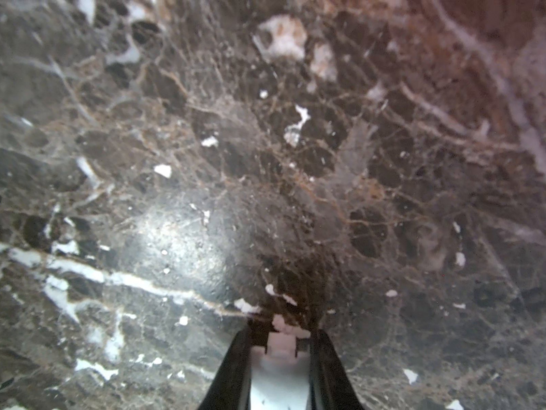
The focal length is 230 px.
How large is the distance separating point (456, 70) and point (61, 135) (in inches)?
5.47

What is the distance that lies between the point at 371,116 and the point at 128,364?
0.14 meters

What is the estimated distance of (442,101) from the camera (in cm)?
7.8

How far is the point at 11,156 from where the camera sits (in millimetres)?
88

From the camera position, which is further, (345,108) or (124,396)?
(124,396)

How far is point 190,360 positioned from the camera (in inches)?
4.06

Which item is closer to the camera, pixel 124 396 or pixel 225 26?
pixel 225 26

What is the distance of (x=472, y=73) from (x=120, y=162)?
0.411 feet

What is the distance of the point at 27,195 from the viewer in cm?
9.1

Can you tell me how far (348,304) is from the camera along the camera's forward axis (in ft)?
0.31

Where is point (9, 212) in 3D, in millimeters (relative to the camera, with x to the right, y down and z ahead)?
(-103, 3, 92)

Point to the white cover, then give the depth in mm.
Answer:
(281, 370), 87 mm

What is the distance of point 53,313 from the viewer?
10.1cm

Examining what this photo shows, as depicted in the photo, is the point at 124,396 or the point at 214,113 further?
the point at 124,396

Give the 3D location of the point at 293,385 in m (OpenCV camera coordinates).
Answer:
(0.008, 0.066, 0.087)

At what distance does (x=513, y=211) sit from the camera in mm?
84

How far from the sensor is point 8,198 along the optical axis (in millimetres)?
91

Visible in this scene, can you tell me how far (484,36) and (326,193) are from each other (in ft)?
0.22
